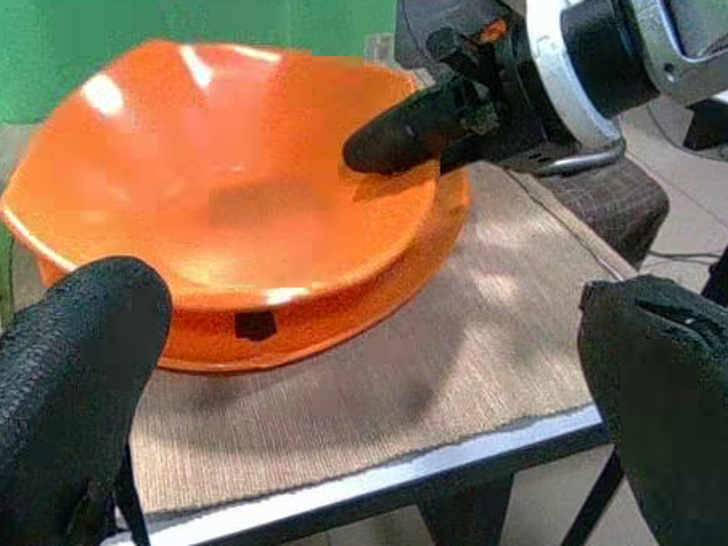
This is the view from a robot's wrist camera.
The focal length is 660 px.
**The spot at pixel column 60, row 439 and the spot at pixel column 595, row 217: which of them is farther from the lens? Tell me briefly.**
The spot at pixel column 595, row 217 sits farther back.

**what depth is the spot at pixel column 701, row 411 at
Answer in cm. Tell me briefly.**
Close to 7.5cm.

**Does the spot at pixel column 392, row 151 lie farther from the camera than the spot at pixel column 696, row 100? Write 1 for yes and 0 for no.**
1

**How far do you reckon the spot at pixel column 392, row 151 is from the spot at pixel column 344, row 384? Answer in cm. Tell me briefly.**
My estimate is 10.4cm.

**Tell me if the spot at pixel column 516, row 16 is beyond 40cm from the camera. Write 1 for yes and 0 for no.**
0

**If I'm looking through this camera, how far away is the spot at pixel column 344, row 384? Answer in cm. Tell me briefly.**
The spot at pixel column 344, row 384 sits about 26.8cm away.

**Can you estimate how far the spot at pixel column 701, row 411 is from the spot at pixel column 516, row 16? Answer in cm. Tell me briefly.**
Somewhere around 21.6cm.

